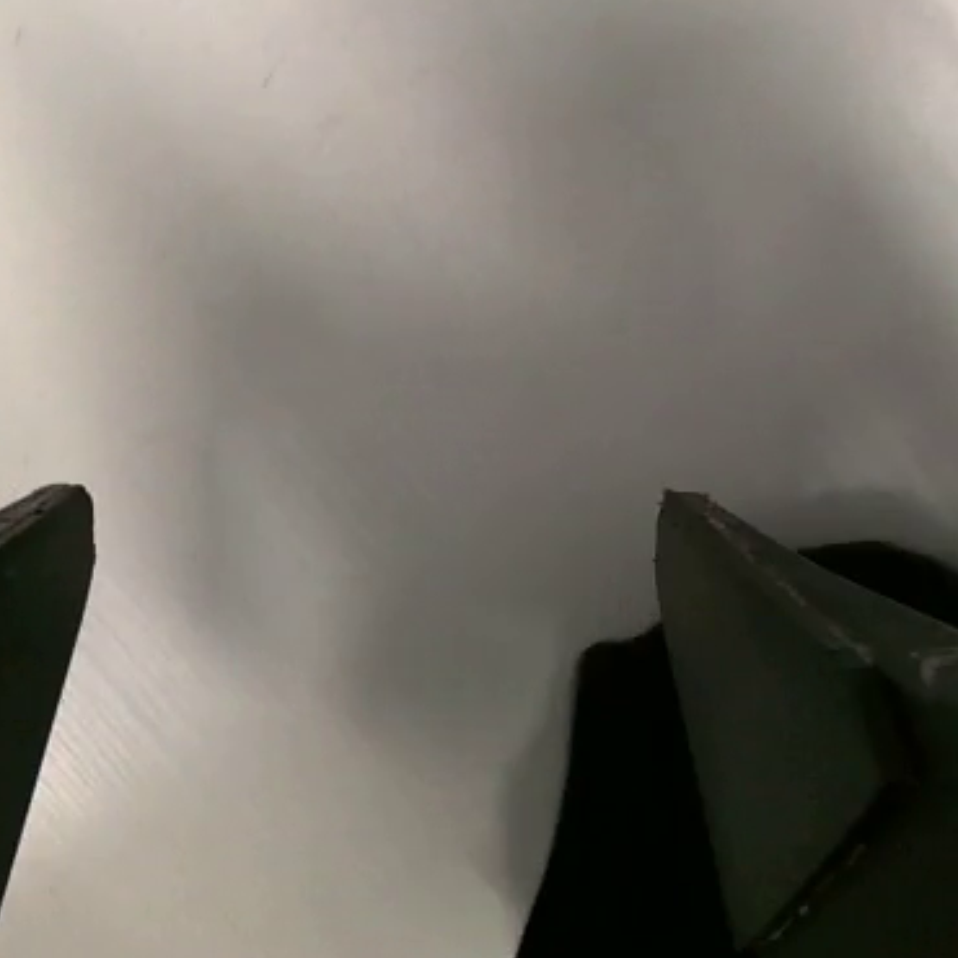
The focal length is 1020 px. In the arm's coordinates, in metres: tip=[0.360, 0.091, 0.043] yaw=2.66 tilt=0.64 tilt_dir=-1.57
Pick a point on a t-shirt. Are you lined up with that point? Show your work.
T-shirt: pixel (594, 907)
Where the gripper would land if lowered straight down: (440, 433)
Gap right in the image ≈ 0.033 m
Gap up in the image ≈ -0.096 m
Image right, in the arm's axes = (cos(yaw), sin(yaw)) = (cos(2.66), sin(2.66)) = (-0.886, 0.463)
Image up, in the arm's axes = (-sin(yaw), cos(yaw)) = (-0.463, -0.886)
Move = gap right * image right + gap up * image up = 0.033 * (-0.886, 0.463) + (-0.096) * (-0.463, -0.886) = (0.015, 0.100) m
Target = tip + move = (0.360, 0.091) + (0.015, 0.100) = (0.375, 0.191) m
Distance to move = sqrt(0.015^2 + 0.100^2) = 0.101 m
Lined up (within 0.02 m)? 0.101 >= 0.02, so no
